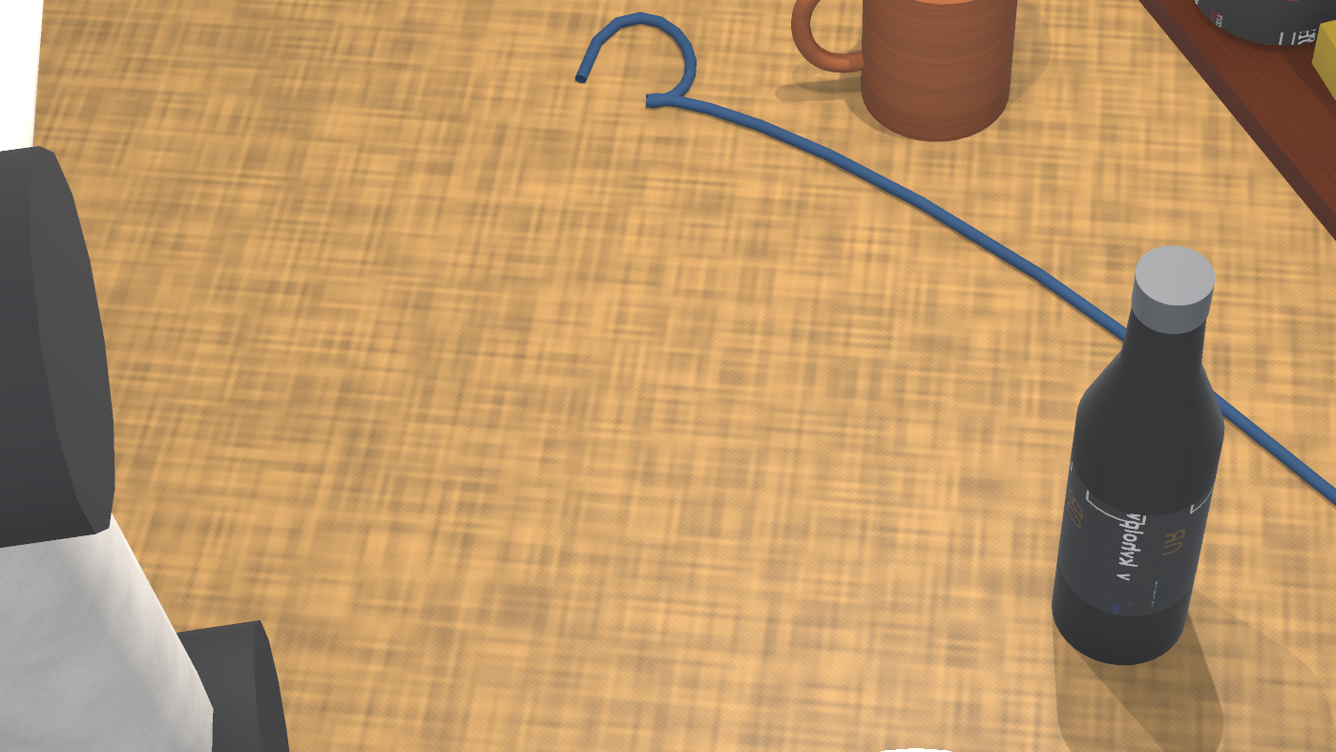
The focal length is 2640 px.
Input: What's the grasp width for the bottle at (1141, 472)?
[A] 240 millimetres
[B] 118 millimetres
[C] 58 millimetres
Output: [C]
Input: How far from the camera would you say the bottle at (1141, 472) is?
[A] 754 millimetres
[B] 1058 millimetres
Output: [B]
